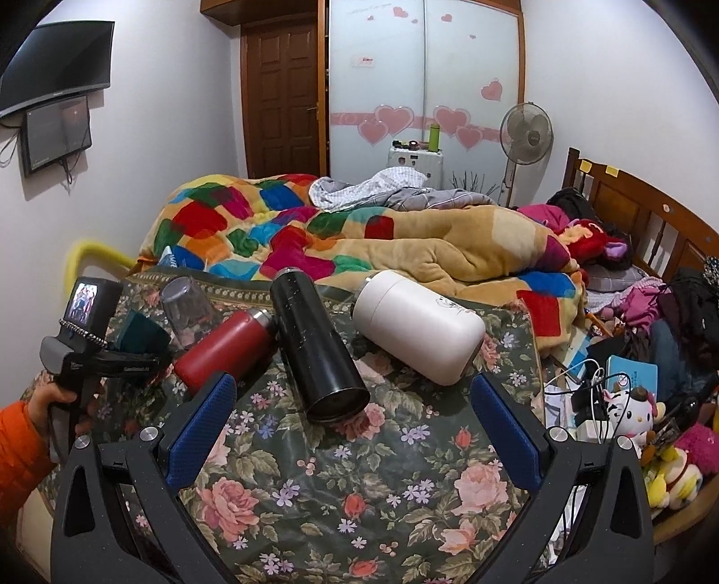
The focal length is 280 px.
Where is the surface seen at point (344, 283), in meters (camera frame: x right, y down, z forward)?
(-0.012, -0.027, 0.552)

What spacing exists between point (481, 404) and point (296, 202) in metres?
0.982

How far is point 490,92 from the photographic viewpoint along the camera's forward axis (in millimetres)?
1455

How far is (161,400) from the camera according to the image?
0.855ft

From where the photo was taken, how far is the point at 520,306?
16.46 inches

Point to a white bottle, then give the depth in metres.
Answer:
(418, 323), 0.260 metres

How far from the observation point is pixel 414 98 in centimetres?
158.9

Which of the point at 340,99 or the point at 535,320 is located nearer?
the point at 535,320

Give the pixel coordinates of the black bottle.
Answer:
(315, 350)

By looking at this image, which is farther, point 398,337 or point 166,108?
point 166,108

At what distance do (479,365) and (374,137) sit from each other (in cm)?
195.8

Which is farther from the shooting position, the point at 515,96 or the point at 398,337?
the point at 515,96

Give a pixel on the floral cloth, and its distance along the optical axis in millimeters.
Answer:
(340, 485), 203 millimeters

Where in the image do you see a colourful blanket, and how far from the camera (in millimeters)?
[315,228], 778 millimeters

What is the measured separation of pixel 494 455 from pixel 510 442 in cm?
19.3

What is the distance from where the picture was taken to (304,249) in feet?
2.213

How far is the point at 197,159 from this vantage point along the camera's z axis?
176.7cm

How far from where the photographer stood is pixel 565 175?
3.541 ft

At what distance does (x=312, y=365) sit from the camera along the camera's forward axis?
0.790 ft

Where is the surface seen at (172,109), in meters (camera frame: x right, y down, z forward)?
(-1.241, -1.303, 1.303)

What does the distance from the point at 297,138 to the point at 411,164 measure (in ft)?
4.435
